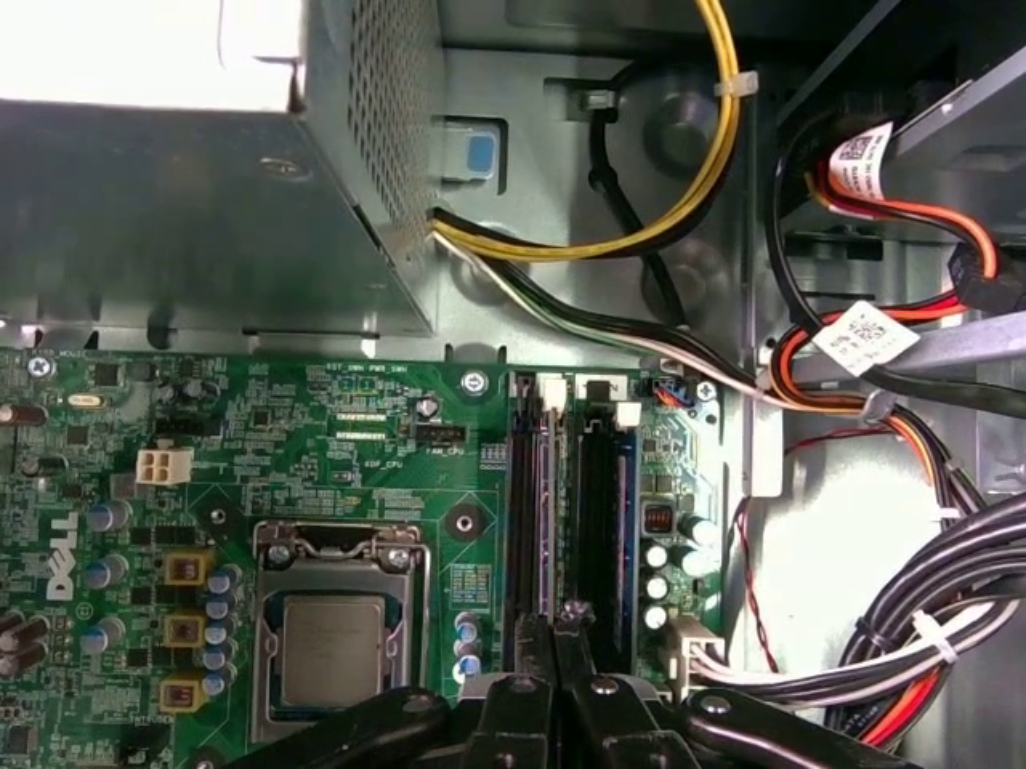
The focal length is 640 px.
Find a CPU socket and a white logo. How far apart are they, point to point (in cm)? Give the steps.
CPU socket: at (343, 599), depth ≈ 18.9 cm
White logo: at (61, 559), depth ≈ 19.1 cm
Offset in the image plane ≈ 8.7 cm
Depth offset = 19.1 - 18.9 = 0.2 cm
Straight-line distance = √(offset in the image plane² + depth offset²) = √(8.7² + 0.2²) = 8.7 cm
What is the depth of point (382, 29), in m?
0.10
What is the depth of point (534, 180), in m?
0.21
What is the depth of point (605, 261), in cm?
21.2
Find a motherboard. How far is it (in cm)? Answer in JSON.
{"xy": [250, 545], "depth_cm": 19.2}
